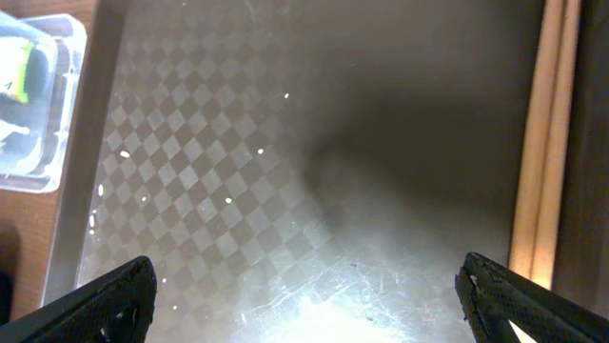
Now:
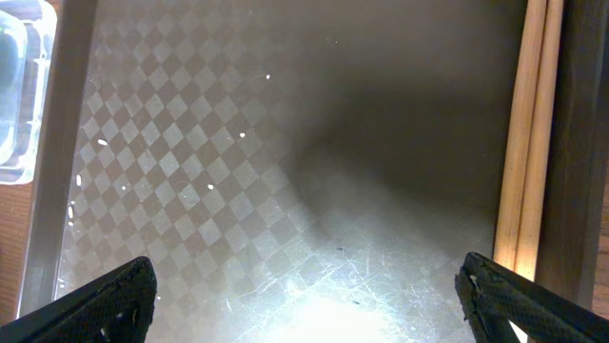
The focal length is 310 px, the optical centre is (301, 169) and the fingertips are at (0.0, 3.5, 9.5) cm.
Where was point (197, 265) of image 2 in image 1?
[213, 276]
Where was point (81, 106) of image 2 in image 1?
[105, 119]
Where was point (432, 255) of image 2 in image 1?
[445, 273]
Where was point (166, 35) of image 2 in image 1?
[188, 53]
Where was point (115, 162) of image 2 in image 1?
[136, 174]
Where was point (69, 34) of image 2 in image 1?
[97, 51]
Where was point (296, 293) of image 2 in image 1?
[310, 308]
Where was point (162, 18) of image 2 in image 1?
[186, 37]
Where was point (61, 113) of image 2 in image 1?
[86, 125]
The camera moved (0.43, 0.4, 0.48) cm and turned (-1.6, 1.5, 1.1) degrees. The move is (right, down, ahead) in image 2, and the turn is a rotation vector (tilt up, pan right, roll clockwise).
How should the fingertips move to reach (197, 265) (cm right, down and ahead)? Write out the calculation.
Match in image 1: (213, 276)
Lens distortion: small
Corrected for the turn = (213, 276) rotated by (1.6, -1.5, -1.1) degrees = (207, 269)
Disparity in x = 207 − 197 = 10 px
Pixels from centre = 207 − 301 = -94 px
Depth = (focal length × move right − pixels from centre × move ahead) ÷ disparity = (310 × 0.43 − (-94) × 0.48) ÷ 10 = (133.3 − (-45.12)) ÷ 10 = 178.42 ÷ 10 = 17.8 cm
Right of the camera = (x − centre x) × depth ÷ focal length = (197 − 301) × 17.8 ÷ 310 = -6.0 cm
Down from the camera = (y − centre y) × depth ÷ focal length = (265 − 169) × 17.8 ÷ 310 = 5.5 cm
From the fingertips = (right, down, depth) − fingertips = (-6.0, 5.5, 17.8) − (0.0, 3.5, 9.5) = (-6.0, 2.0, 8.3) cm
Between the fingers? no
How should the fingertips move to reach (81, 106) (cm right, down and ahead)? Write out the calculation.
Match in image 1: (105, 119)
Lens distortion: small, but the parallax is too slight for a reliable depth
Depth by eye ≈ 21.5 cm
Right of the camera ≈ -15.5 cm
Down from the camera ≈ -4.5 cm
From the fingertips = (right, down, depth) − fingertips = (-15.5, -4.5, 21.5) − (0.0, 3.5, 9.5) = (-15.5, -8.0, 12.0) cm
Between the fingers? no
